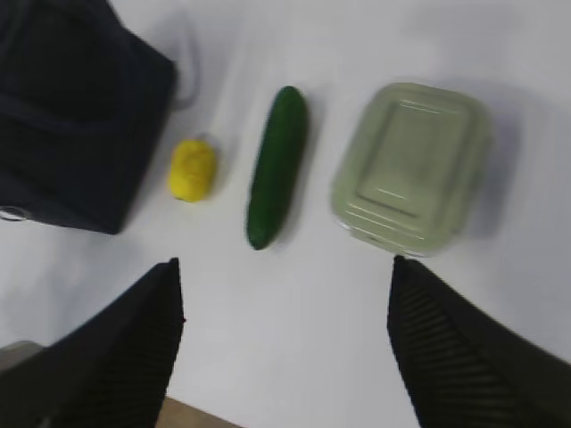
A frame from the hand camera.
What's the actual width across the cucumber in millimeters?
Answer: 45mm
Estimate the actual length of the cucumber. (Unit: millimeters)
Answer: 168mm
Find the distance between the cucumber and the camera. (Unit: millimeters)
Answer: 419mm
